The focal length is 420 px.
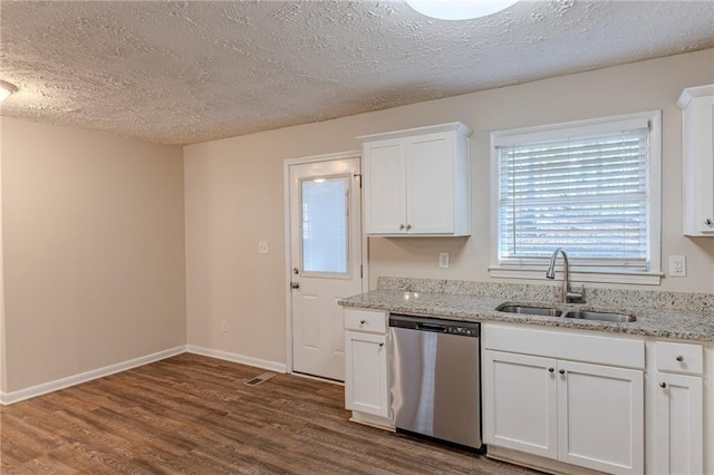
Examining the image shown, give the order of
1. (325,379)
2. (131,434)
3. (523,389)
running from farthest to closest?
(325,379) > (131,434) > (523,389)

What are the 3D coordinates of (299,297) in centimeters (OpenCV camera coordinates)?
(-54, 56, 400)

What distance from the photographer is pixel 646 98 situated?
255cm

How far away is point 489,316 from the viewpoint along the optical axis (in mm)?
2473

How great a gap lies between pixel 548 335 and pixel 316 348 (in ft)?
7.17

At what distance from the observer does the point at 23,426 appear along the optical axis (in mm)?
3020

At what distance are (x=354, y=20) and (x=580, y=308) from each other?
2.12m

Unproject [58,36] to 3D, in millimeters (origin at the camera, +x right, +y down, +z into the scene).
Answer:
(-1458, -984, 2072)

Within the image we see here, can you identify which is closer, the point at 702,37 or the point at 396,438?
the point at 702,37

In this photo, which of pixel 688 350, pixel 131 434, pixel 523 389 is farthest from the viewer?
pixel 131 434

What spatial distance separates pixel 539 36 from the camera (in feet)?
7.16

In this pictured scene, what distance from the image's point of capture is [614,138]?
8.71 feet

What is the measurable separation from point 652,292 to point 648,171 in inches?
28.8

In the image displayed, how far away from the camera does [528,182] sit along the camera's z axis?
2.92 metres

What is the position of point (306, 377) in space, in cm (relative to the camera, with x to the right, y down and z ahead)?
(-47, 129, 392)

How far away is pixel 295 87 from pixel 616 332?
2.41 meters

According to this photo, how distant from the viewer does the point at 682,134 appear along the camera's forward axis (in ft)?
8.09

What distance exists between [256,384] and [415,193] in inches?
87.5

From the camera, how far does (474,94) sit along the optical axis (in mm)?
3072

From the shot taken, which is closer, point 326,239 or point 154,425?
point 154,425

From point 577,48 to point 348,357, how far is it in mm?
2370

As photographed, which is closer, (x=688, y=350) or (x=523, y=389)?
(x=688, y=350)

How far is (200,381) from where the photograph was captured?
384cm
